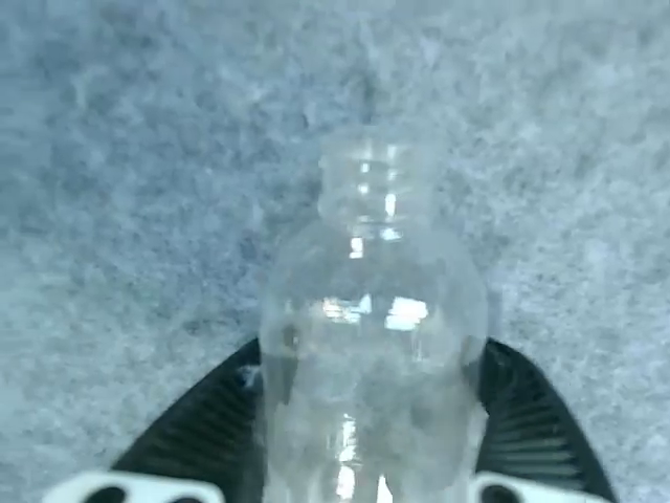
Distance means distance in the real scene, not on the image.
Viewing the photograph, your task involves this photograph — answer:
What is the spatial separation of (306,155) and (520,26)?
0.154ft

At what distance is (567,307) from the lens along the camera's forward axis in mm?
109

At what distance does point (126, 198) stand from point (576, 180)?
95 millimetres

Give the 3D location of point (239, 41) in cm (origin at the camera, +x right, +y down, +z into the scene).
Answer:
(-2.0, -4.0, 9.0)

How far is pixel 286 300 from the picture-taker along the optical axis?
0.104 meters

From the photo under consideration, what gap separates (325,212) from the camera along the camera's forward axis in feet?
0.321

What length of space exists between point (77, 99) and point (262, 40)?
0.130ft

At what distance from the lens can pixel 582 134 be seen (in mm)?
94

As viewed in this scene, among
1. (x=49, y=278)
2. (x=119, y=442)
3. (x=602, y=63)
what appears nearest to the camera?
(x=602, y=63)

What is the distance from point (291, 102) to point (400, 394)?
66 mm

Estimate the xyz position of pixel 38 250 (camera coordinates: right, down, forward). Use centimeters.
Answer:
(-7.1, 0.0, 10.9)

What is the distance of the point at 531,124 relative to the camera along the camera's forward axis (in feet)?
0.307

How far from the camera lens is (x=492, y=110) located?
0.093 meters

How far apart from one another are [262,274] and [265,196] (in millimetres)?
18

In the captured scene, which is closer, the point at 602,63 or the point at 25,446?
the point at 602,63

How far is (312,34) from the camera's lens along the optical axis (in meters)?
0.089

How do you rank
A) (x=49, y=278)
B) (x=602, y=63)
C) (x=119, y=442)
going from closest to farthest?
(x=602, y=63) → (x=49, y=278) → (x=119, y=442)

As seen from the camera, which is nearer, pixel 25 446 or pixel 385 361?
pixel 385 361

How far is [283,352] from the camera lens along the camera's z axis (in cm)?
10.6

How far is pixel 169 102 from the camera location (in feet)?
0.311

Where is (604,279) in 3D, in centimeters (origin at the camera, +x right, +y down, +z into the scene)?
(5.7, 0.6, 10.5)

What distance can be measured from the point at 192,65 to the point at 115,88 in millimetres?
17
